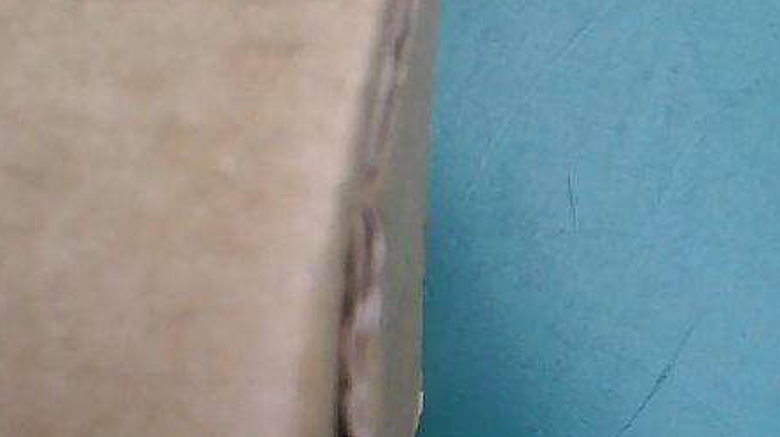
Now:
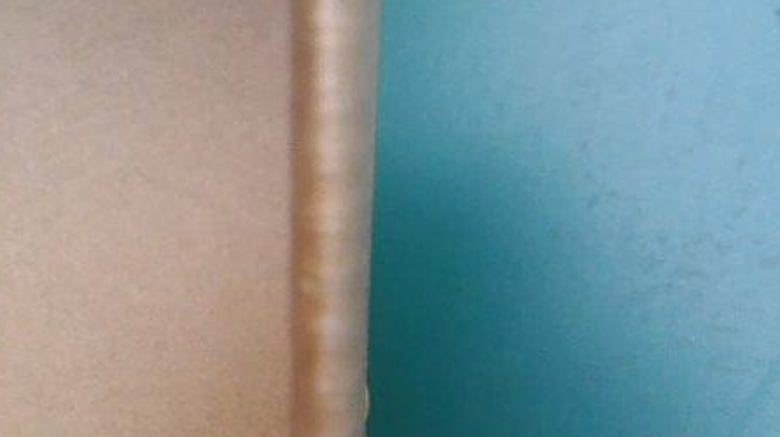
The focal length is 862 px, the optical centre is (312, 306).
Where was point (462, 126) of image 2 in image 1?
out of view
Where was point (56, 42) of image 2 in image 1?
out of view
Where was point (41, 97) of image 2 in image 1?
out of view
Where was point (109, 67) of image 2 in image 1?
out of view
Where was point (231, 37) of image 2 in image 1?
out of view
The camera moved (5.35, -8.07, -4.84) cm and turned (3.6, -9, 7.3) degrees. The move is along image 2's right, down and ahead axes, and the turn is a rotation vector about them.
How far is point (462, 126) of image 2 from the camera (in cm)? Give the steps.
Same point in image 1: out of view, so can't triangulate
Estimated depth: about 27.3 cm
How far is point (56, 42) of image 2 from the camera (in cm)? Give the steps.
Same point in image 1: out of view, so can't triangulate
Estimated depth: about 16.7 cm
